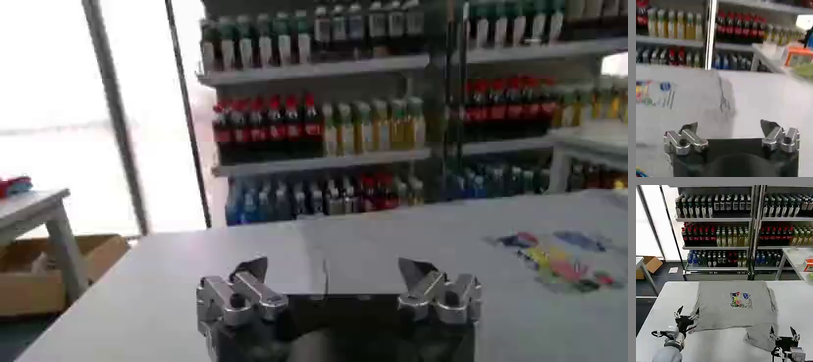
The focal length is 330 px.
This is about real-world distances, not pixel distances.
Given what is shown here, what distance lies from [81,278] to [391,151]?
3.818ft

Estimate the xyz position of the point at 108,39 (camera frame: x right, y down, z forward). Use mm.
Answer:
(-1120, -786, 1741)

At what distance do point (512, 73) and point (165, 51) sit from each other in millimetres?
1784

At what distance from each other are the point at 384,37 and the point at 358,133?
1.242 feet

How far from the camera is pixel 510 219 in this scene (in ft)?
1.679

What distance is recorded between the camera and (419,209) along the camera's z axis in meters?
0.578

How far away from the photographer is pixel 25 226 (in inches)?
32.12

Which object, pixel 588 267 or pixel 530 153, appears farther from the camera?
pixel 530 153

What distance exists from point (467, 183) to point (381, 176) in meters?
0.371

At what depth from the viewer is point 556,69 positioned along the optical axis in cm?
160.1

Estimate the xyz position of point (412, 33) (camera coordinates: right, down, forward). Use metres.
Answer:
(0.374, -0.583, 1.246)

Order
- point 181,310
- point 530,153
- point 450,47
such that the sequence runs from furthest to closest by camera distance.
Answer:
1. point 530,153
2. point 450,47
3. point 181,310

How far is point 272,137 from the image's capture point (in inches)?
50.40

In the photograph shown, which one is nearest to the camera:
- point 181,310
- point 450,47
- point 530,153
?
point 181,310

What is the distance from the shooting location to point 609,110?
1325mm

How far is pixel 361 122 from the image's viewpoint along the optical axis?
1295 mm

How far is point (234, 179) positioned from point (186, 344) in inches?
52.23

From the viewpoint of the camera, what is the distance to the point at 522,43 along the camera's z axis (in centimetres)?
128.5

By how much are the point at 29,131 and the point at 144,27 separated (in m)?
0.938

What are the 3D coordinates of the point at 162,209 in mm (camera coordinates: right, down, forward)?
(-953, 149, 2017)

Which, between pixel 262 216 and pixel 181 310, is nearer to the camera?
pixel 181 310

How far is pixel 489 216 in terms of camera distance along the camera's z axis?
53.0 cm

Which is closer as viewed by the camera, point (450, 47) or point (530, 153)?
point (450, 47)
